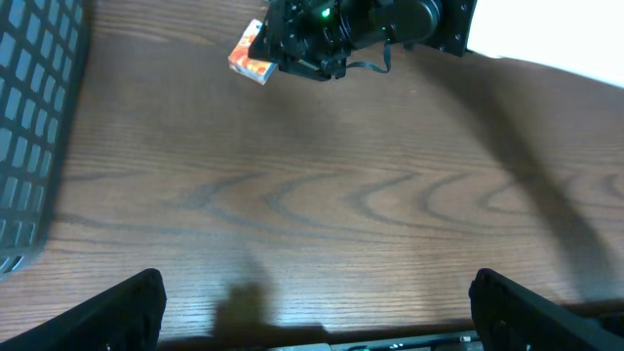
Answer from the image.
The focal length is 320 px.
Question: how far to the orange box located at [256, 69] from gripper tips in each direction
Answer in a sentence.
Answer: The TCP reaches the orange box located at [256, 69] after a tool-frame translation of 0.074 m to the left, 0.016 m up and 0.357 m forward.

